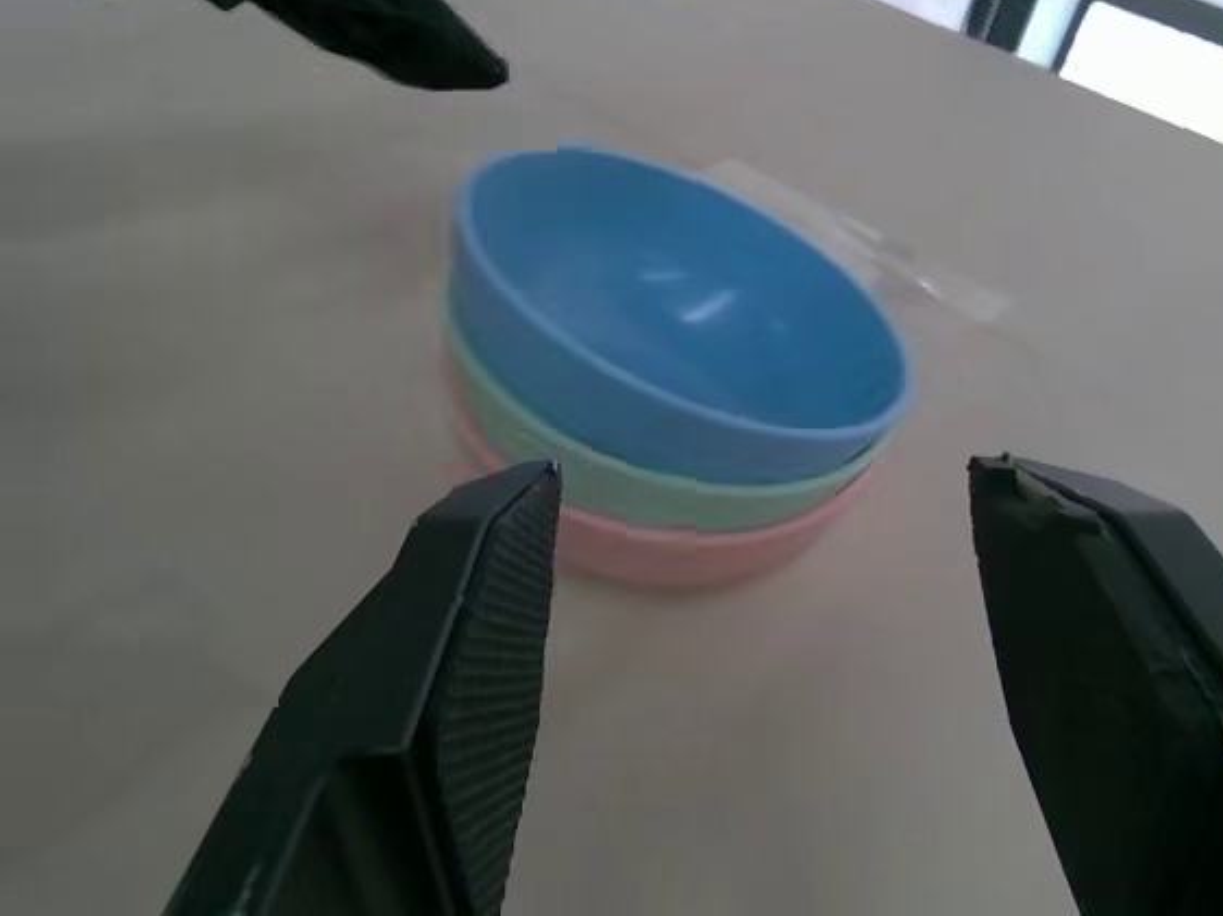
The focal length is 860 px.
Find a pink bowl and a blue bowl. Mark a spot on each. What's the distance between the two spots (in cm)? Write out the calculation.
Pink bowl: pixel (606, 547), depth ≈ 23.6 cm
Blue bowl: pixel (664, 323), depth ≈ 30.6 cm
Gap across the image ≈ 6.9 cm
Depth gap = 30.6 − 23.6 = 7.0 cm
Distance = √(gap across the image² + depth gap²) = √(6.9² + 7.0²) = 9.8 cm
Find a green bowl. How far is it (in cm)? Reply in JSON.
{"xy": [625, 492], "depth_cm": 21.8}
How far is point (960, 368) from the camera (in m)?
0.373
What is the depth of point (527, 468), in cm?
9.6
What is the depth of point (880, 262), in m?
0.427
